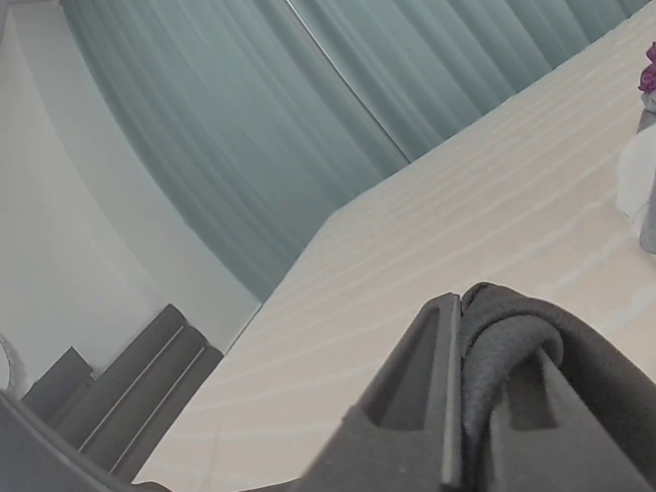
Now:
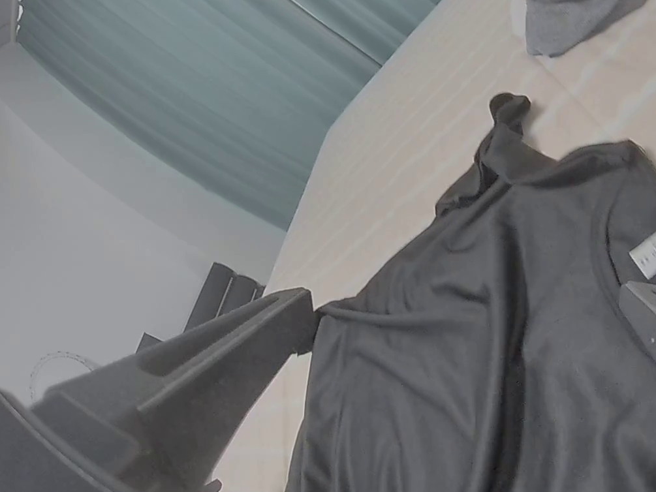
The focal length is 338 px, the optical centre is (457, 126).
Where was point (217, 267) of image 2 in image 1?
[170, 309]
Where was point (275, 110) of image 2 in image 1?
[283, 172]
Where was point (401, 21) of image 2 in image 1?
[440, 119]
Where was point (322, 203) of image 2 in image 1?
[297, 316]
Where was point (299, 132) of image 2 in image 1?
[301, 203]
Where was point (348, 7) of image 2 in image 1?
[389, 91]
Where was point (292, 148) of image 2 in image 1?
[288, 216]
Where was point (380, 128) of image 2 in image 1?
[391, 254]
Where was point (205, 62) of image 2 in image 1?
[227, 100]
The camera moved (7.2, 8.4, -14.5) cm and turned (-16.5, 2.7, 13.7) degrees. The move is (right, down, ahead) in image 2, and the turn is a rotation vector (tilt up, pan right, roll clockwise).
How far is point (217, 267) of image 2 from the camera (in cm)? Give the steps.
Same point in image 1: (170, 309)
Lens distortion: too large to triangulate
Depth ≈ 188.8 cm
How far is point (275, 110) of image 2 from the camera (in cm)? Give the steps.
Same point in image 1: (283, 172)
Lens distortion: too large to triangulate
Depth ≈ 181.9 cm
